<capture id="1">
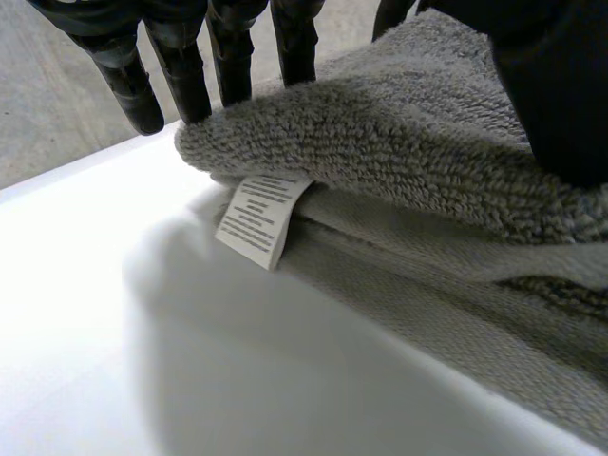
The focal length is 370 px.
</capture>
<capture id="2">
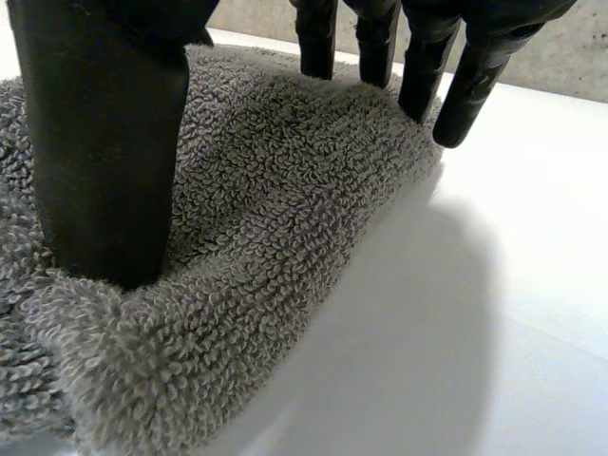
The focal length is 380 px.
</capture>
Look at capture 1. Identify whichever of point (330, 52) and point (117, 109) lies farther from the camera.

point (330, 52)

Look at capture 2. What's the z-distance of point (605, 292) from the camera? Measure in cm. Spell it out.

twenty-one centimetres

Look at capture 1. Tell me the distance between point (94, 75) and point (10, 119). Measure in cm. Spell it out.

thirteen centimetres

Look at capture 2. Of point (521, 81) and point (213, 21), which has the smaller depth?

point (521, 81)

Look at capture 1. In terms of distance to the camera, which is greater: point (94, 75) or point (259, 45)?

point (259, 45)

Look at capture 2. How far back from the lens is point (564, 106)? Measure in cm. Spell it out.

forty-four centimetres

